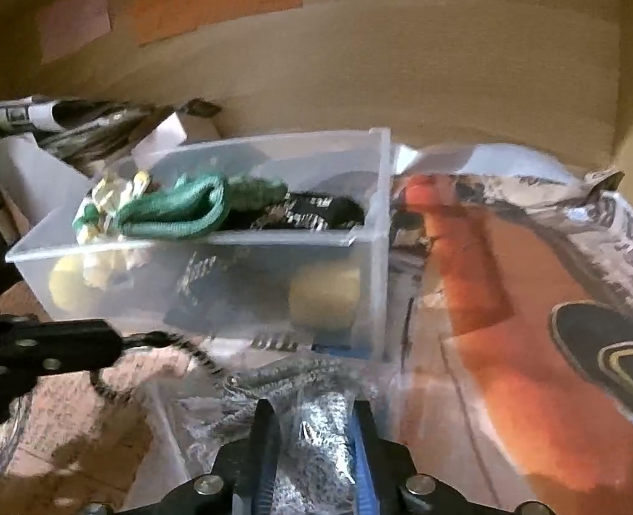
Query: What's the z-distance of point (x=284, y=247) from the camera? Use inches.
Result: 6.5 in.
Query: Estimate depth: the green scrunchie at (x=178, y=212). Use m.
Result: 0.170 m.
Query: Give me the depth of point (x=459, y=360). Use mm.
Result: 182 mm.
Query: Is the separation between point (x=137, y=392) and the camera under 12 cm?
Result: No.
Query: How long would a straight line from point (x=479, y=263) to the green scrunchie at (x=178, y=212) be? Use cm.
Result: 20.0 cm.
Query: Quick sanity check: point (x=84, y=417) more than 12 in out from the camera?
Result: No.
